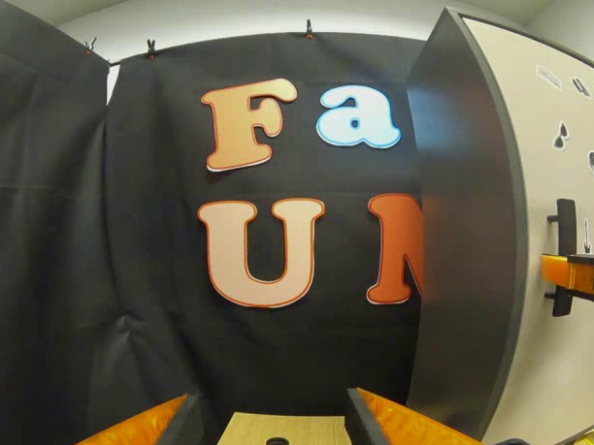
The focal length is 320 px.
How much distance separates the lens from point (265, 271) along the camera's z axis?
2.668 ft

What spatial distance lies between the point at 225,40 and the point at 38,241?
0.93 metres

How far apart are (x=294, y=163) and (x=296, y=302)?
1.412 ft

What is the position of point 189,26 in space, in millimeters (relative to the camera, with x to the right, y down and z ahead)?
(-380, -883, 924)

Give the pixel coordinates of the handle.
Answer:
(566,224)

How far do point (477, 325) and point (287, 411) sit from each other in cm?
67.9

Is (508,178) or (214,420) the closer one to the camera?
(508,178)

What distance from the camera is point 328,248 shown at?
0.81 meters

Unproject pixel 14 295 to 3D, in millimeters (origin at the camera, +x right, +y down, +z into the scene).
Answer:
(-588, 153, 428)

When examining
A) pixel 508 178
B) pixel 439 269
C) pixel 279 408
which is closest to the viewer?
pixel 508 178

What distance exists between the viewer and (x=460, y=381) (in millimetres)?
392

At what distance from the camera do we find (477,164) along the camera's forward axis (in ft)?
1.29

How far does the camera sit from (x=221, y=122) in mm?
863

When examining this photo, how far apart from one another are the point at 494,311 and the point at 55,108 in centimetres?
107.0

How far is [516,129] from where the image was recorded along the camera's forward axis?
0.30 meters

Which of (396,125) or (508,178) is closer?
(508,178)

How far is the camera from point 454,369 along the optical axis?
0.43m

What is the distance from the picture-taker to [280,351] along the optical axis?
780 mm

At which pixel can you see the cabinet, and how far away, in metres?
(464,233), 0.455 metres
